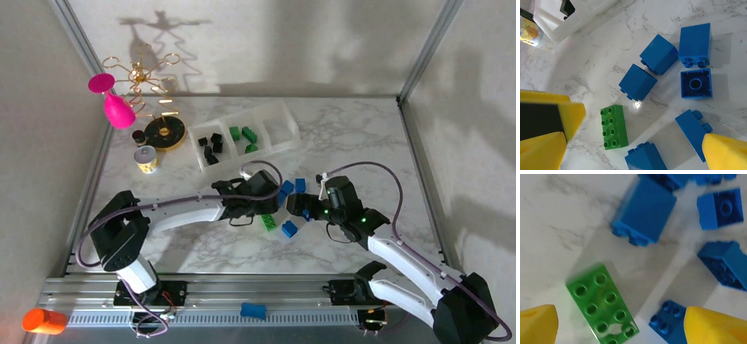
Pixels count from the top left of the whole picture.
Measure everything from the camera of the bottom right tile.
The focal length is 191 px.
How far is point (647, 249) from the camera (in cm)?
17.0
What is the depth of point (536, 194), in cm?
14.0
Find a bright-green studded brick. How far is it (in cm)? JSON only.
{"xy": [602, 308], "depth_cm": 13.9}
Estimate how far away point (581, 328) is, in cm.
15.7
